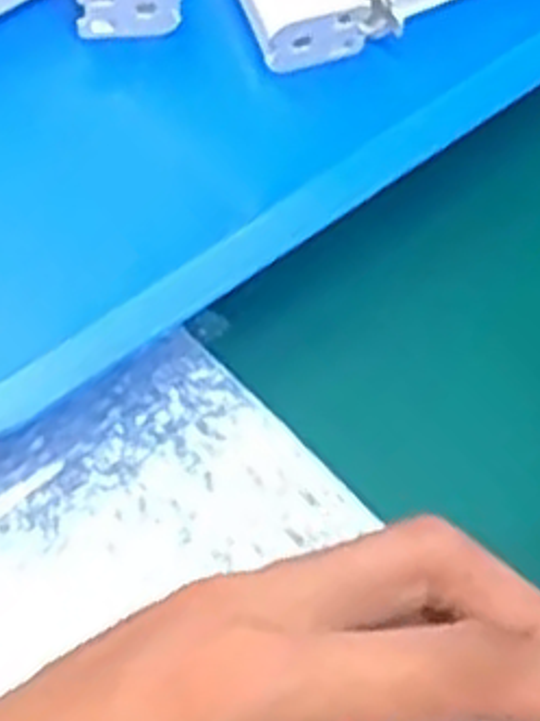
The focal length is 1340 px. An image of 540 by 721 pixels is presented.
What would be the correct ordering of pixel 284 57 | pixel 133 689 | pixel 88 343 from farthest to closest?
pixel 284 57
pixel 88 343
pixel 133 689

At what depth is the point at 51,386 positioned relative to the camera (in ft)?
1.117

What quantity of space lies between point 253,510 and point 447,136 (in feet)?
0.393

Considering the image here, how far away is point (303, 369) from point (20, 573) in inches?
4.31

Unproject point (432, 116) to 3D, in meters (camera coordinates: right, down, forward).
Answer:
(0.047, -0.070, 0.387)

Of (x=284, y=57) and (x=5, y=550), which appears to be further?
(x=284, y=57)

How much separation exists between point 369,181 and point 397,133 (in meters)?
0.019

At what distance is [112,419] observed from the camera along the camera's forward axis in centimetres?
36.7

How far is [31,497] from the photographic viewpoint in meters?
0.355

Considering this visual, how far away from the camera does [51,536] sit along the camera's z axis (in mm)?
352

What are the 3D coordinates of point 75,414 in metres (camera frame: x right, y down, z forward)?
(-0.053, 0.015, 0.367)

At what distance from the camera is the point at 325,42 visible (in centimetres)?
41.8

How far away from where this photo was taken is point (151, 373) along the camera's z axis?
37.4cm

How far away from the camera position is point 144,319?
0.349 m

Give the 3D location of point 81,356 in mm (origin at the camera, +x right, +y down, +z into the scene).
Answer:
(-48, -1, 343)

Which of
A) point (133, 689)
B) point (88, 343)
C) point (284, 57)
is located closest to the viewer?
point (133, 689)

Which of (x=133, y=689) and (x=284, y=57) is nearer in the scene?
(x=133, y=689)

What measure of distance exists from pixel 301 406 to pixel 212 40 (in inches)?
4.89

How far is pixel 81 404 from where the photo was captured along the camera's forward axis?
0.368 meters

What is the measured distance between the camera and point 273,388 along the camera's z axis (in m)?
0.400

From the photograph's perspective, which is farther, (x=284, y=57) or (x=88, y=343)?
(x=284, y=57)

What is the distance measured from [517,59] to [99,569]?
0.192 metres

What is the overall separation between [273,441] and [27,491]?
68 millimetres
